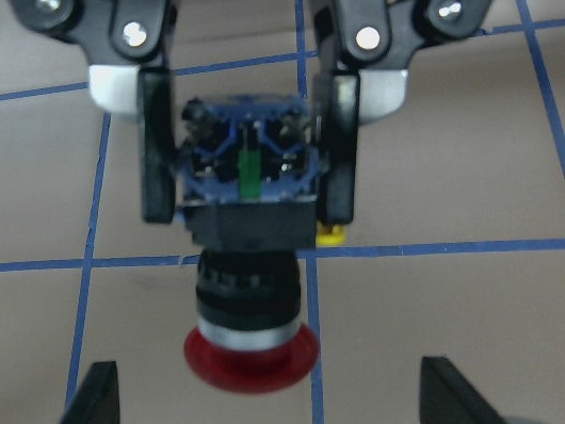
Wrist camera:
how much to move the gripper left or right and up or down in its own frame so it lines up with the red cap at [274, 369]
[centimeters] Right: 1.0 centimeters; down: 3.3 centimeters
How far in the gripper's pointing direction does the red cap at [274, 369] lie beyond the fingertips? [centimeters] 6.8 centimeters
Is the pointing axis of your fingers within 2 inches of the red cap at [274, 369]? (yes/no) Yes
